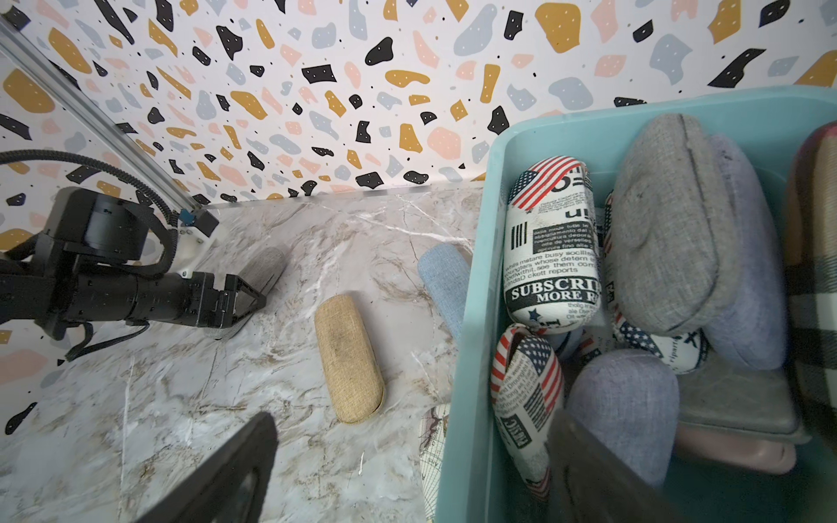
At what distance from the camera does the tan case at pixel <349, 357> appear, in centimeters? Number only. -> 33.8
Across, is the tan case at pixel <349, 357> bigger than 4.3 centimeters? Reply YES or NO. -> YES
